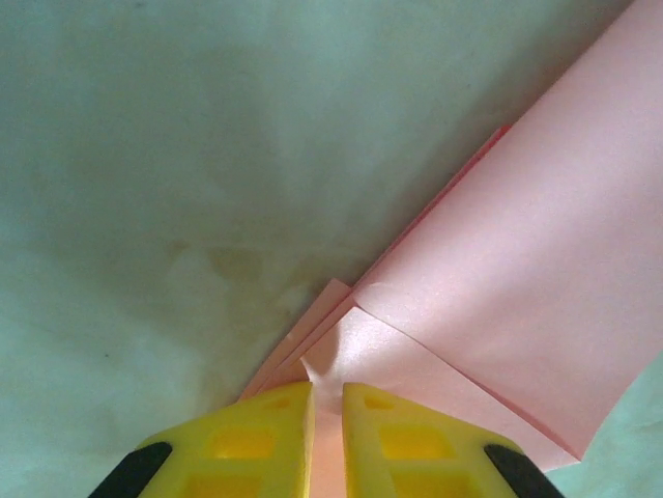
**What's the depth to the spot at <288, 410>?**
7.5 centimeters

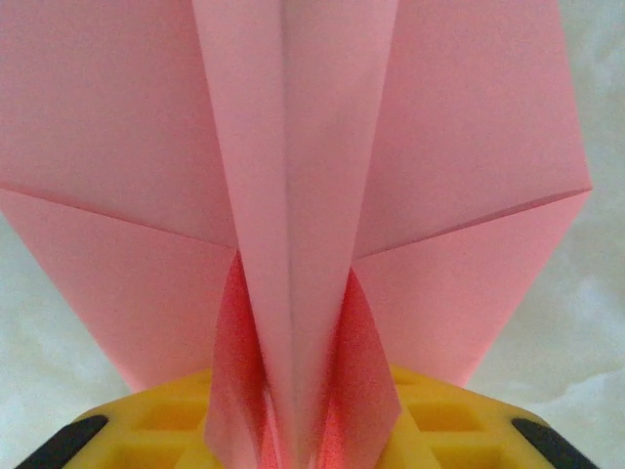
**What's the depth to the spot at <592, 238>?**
8.7 centimeters

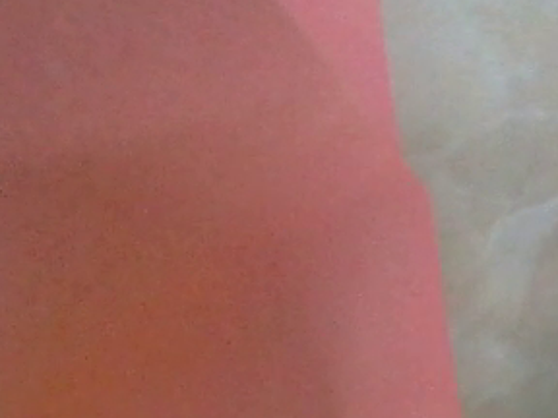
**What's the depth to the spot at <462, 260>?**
9.8 centimeters

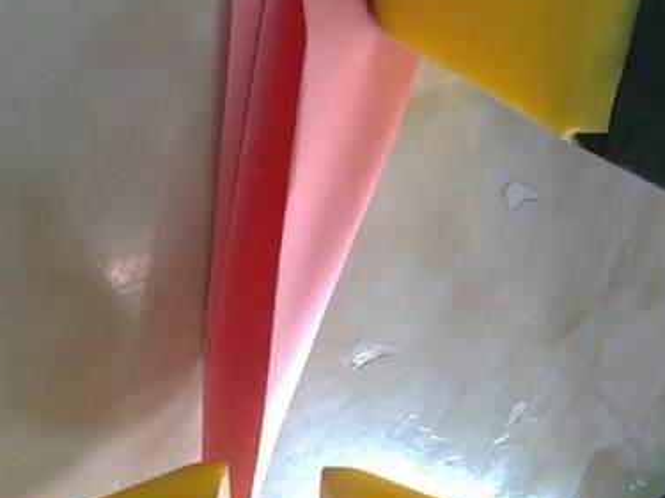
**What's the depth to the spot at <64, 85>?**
7.6 centimeters

